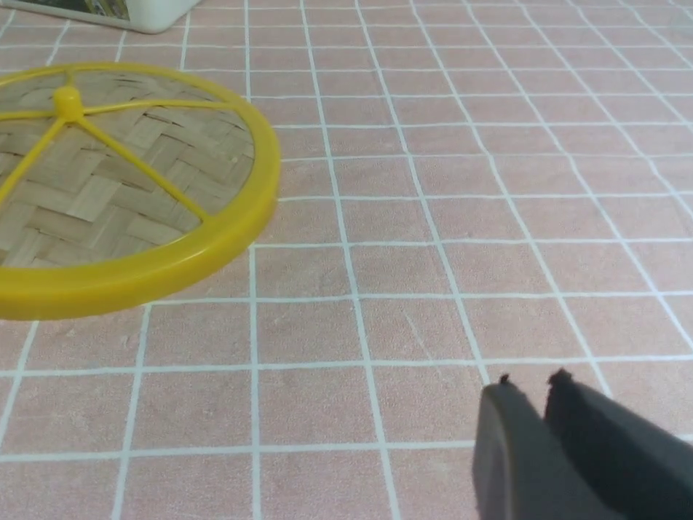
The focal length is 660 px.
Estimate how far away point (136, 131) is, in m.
0.352
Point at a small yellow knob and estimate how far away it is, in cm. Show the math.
Position in the image: (66, 97)
Endpoints: (64, 86), (72, 121)
Span in the image = √((72 − 64)² + (121 − 86)²) = 36 px
Actual span ≈ 1.8 cm
Distance from the camera = focal length × actual span / span in the image = 660 × 1.8 / 36 = 33.0 cm
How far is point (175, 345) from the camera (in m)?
0.286
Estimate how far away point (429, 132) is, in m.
0.418
